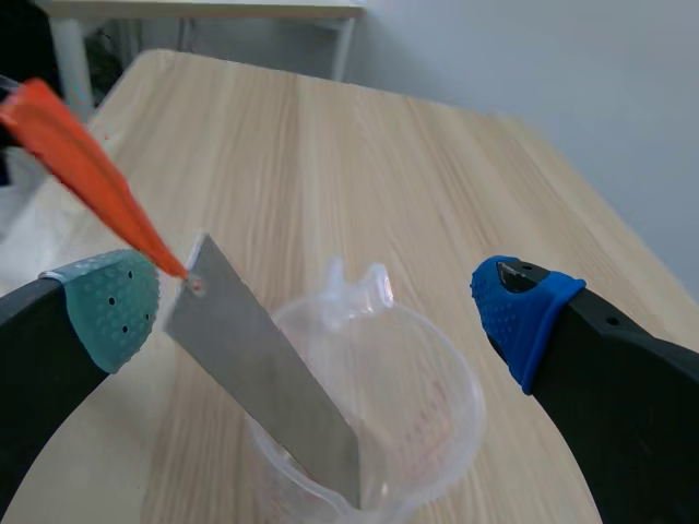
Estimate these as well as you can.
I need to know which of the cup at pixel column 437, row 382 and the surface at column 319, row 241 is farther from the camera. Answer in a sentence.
I'd go with the surface at column 319, row 241.
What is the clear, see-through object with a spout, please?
A plastic measuring cup
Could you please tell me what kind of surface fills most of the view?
It is a light wood-grain tabletop.
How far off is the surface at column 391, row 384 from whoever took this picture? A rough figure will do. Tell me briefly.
Looks like 273 mm.
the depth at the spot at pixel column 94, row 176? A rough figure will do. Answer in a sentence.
It's 109 mm away.
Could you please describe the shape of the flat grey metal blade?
Roughly rectangular
